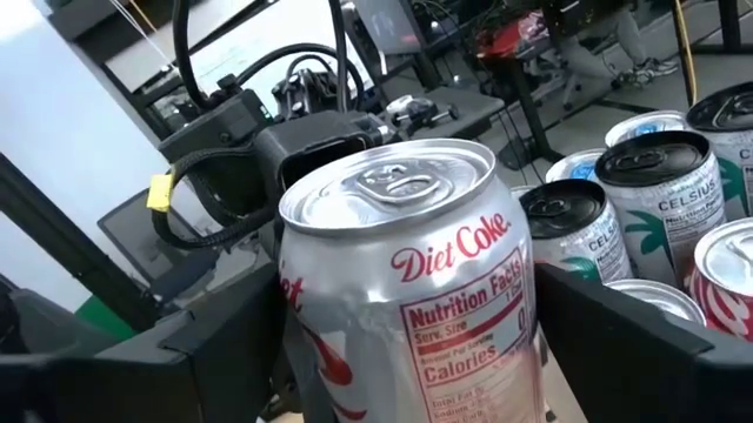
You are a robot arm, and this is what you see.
Suppose the frame gets spun around a half turn. Would the silver can near (406, 247) then be to the left or right of the red Coca-Cola can near (720, 280)?
1. left
2. right
Answer: 2
To touch the silver can near (406, 247) and then the red Coca-Cola can near (720, 280), should the gripper travel to the left or right?
1. left
2. right
Answer: 2
Stretching a string straight from the camera to each, which of the red Coca-Cola can near (720, 280) or the silver can near (406, 247) needs more string?
1. the red Coca-Cola can
2. the silver can
Answer: 1
Would the red Coca-Cola can near (720, 280) lead if the red Coca-Cola can near (720, 280) and the silver can near (406, 247) got reeled in toward the camera together?
1. no
2. yes
Answer: 1
